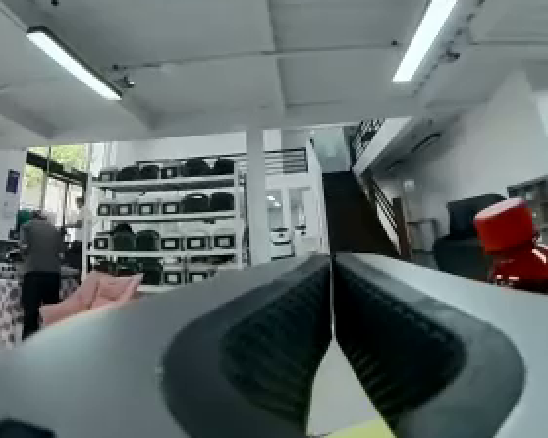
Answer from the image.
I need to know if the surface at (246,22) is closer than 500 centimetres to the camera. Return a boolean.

true

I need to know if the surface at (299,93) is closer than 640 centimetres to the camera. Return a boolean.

true

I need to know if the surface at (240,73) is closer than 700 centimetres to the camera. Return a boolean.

true

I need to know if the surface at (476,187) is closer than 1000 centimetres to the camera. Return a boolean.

true

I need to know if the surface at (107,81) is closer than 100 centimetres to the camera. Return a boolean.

false

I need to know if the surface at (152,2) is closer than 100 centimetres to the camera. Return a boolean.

false

